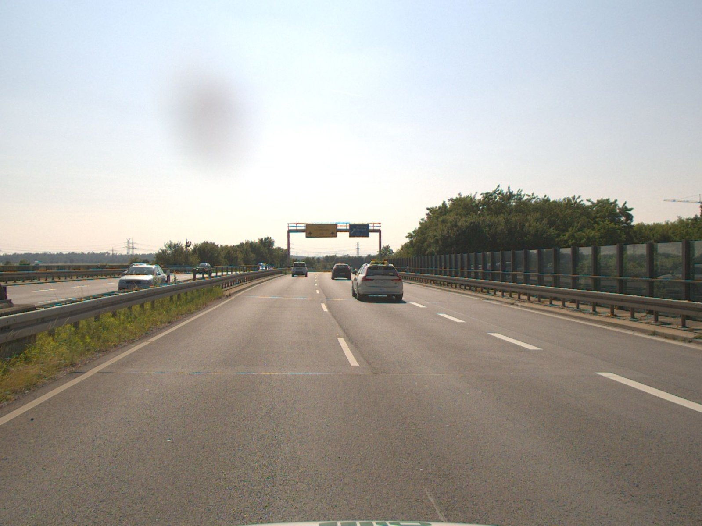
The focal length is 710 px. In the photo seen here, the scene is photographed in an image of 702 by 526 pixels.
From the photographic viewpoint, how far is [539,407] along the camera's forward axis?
7687mm

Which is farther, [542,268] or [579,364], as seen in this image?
[542,268]

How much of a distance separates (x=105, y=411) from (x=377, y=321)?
12.1 metres

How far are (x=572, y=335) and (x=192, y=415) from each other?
11387mm

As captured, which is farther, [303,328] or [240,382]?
[303,328]

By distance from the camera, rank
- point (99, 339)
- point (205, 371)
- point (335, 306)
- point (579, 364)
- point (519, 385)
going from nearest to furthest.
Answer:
point (519, 385)
point (205, 371)
point (579, 364)
point (99, 339)
point (335, 306)

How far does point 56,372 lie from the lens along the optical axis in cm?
917

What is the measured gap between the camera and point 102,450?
5722 millimetres

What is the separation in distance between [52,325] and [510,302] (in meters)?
21.3

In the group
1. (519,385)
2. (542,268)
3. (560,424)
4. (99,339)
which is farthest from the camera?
(542,268)

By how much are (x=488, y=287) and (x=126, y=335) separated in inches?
1138

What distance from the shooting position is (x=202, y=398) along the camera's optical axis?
7899 mm

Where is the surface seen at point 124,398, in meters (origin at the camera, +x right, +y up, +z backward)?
(-2.50, -1.43, -7.78)

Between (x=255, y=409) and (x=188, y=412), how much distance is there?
2.24ft

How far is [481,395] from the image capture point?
8.39 metres

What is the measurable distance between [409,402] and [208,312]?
14051mm

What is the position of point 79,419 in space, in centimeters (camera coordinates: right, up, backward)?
(-261, -144, -678)

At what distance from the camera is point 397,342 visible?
14.0 meters

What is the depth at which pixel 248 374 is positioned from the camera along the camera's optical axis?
9.57 meters

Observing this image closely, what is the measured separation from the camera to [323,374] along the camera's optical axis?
387 inches

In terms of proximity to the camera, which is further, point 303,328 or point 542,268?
point 542,268

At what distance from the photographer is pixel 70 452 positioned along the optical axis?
5672 millimetres

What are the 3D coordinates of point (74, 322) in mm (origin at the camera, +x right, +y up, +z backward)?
(-4445, -915, -11304)
